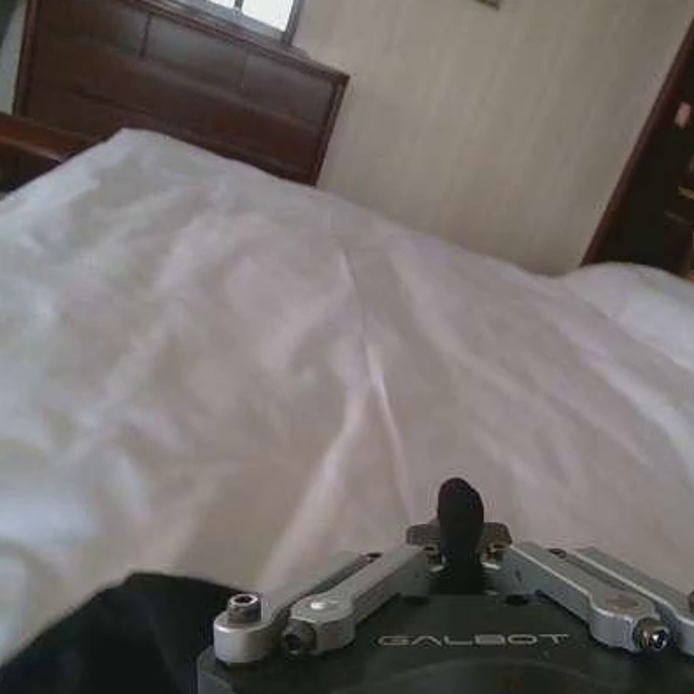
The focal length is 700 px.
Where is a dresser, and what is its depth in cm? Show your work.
Position in the image: (169, 74)
Edge pixels: (23, 42), (339, 107)
Apparent size = sqrt((339 - 23)**2 + (107 - 42)**2) = 323 px
Actual size ~ 115.8 cm
Distance from the camera = focal length * actual size / apparent size = 700 * 115.8 / 323 = 251.0 cm
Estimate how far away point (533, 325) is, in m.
1.047
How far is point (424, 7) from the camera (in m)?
3.144
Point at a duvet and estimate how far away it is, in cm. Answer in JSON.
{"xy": [291, 351], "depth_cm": 63.1}
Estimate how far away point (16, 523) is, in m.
0.327
